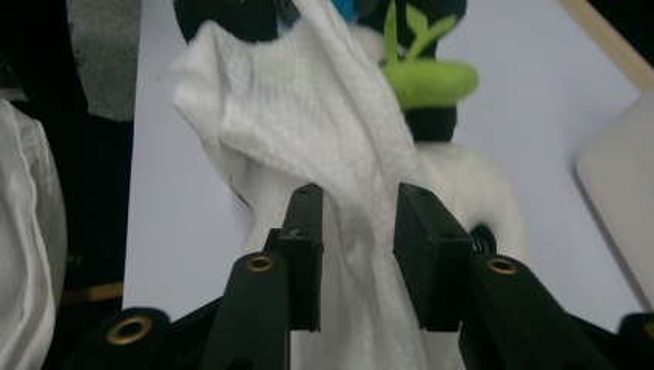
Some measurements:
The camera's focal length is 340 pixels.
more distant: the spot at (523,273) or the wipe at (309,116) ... the wipe at (309,116)
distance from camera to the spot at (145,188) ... 0.233 m
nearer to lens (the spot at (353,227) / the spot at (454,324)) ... the spot at (454,324)
